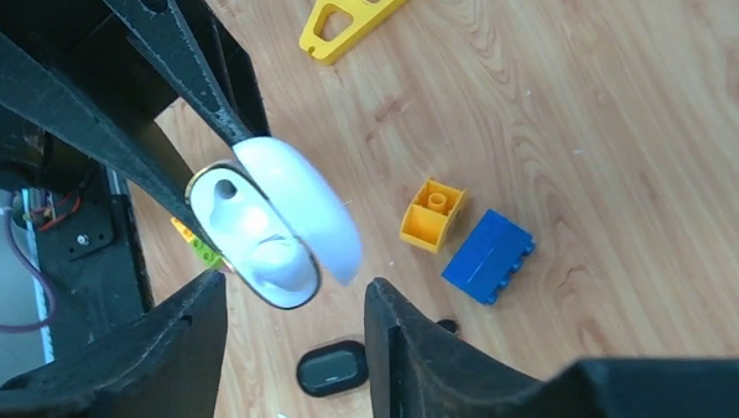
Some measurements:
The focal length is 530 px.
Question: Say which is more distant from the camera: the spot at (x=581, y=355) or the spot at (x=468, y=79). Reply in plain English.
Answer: the spot at (x=468, y=79)

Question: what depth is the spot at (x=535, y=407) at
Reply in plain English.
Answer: Maybe 1.8 inches.

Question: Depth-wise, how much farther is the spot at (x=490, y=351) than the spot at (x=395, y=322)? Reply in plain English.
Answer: It's 12.8 inches deeper.

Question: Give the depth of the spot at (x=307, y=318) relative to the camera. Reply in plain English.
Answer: 18.5 inches from the camera.

